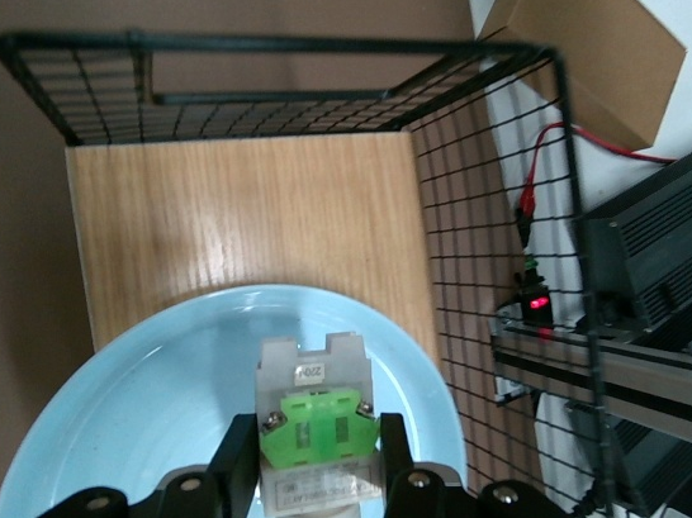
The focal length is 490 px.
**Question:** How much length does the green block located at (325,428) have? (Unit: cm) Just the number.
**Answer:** 3.5

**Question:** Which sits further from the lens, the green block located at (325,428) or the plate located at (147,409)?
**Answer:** plate

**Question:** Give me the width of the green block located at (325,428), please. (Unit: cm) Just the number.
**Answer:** 2.1

